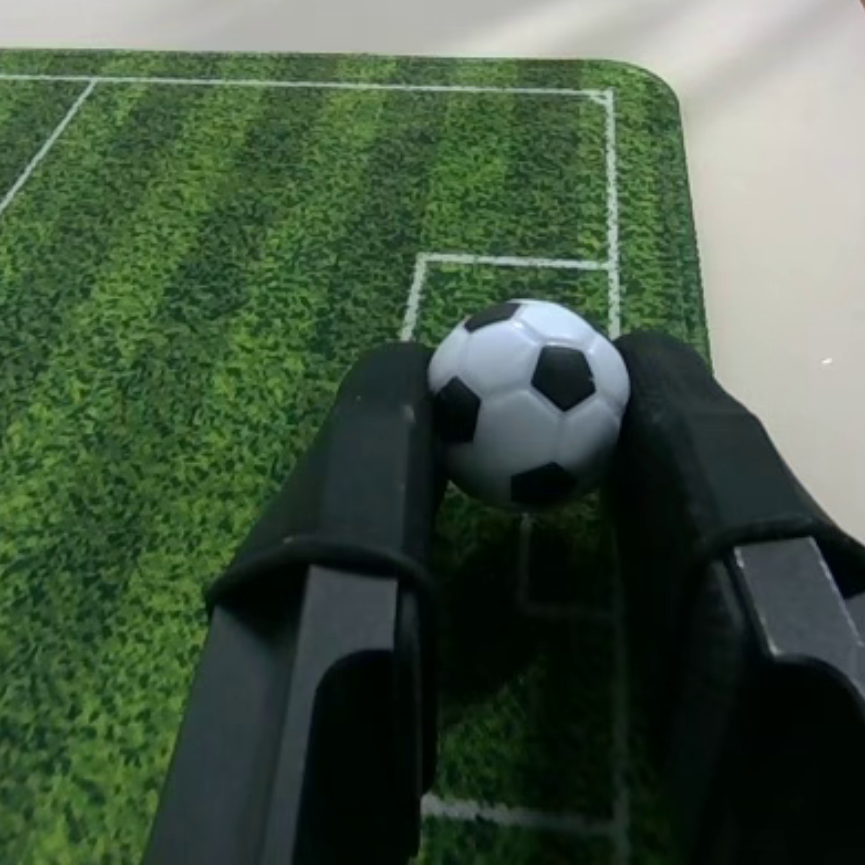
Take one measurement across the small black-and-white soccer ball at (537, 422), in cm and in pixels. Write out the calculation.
Actual size ≈ 2.1 cm
Opposite edges: (511, 302), (555, 503)
Size in pixels = √((555 − 511)² + (503 − 302)²) = 206 px
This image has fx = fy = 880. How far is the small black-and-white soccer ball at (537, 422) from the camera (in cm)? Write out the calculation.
Depth = focal length × actual size ÷ size in pixels = 880 × 2.1 ÷ 206 = 9.0 cm
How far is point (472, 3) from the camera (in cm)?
19.9
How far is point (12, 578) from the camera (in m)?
0.10
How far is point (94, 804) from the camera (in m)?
0.08
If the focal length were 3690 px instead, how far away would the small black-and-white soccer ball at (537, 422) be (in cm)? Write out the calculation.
Depth = focal length × actual size ÷ size in pixels = 3690 × 2.1 ÷ 206 = 37.6 cm
